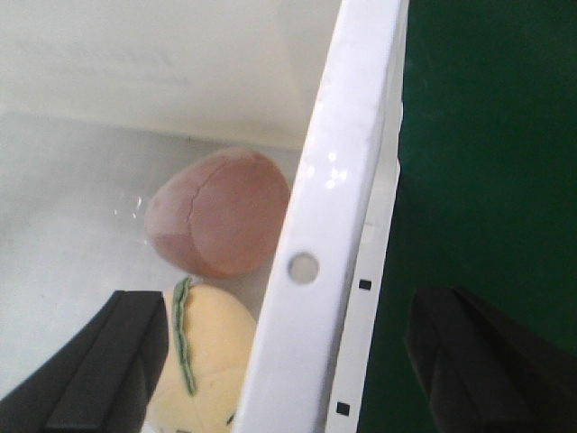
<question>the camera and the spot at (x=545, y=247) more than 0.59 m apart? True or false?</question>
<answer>false</answer>
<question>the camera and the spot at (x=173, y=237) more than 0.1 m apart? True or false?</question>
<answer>true</answer>
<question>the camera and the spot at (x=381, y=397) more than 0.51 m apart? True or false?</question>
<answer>false</answer>
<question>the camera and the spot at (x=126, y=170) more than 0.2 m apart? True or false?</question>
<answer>true</answer>
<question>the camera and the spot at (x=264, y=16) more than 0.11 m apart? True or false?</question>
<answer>true</answer>
